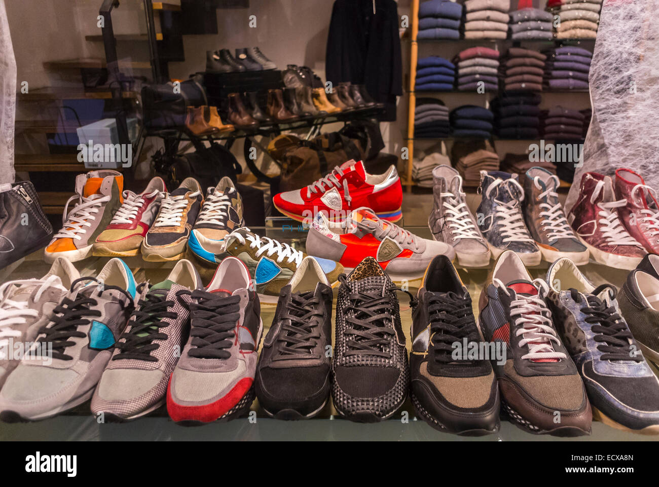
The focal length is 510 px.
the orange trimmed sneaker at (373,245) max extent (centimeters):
26.8
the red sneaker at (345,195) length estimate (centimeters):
27.8
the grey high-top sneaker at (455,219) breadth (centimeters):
8.7
